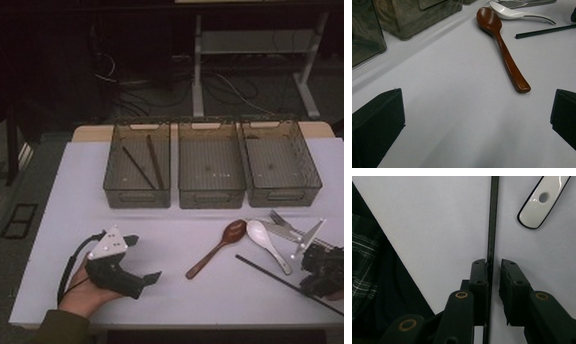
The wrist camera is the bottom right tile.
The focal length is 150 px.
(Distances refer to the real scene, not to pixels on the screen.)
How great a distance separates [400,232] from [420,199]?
2.9 centimetres

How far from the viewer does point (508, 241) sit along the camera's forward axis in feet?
0.34

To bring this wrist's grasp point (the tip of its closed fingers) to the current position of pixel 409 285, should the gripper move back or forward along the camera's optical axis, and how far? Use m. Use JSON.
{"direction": "forward", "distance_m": 0.094}

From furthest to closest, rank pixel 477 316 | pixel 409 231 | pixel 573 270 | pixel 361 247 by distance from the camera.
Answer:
pixel 361 247
pixel 409 231
pixel 573 270
pixel 477 316

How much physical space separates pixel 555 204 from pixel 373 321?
0.26m

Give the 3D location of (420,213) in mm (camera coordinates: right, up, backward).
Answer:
(-31, 34, -114)

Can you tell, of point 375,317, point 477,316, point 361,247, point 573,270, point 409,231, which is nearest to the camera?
point 477,316

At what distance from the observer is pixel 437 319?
6.1 centimetres

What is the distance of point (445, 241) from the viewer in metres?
0.11

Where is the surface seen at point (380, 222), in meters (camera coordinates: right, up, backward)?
(-0.063, 0.028, -0.121)

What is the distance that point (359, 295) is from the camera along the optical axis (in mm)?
214

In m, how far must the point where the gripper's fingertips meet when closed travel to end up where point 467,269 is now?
0.02

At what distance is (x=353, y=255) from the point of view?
0.683 ft

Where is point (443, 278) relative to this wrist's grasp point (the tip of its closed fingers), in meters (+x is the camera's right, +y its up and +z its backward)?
(-0.034, -0.007, -0.005)

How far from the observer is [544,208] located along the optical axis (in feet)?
0.30

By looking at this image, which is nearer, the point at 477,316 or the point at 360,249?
the point at 477,316

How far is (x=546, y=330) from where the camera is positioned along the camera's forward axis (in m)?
0.04

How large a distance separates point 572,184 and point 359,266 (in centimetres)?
24.0

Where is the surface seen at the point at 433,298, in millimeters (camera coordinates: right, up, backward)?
(-23, -30, -120)

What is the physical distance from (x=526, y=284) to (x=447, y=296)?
6.8 cm

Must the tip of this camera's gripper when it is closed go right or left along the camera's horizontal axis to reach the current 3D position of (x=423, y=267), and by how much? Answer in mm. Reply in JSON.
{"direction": "left", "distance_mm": 50}

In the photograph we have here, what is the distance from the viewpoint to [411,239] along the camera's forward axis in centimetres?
11.8

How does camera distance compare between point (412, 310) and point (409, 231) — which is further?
point (412, 310)

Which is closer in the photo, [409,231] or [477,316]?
[477,316]

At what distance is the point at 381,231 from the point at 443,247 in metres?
0.14

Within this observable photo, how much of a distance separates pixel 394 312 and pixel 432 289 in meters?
0.13

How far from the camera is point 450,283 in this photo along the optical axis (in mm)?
115
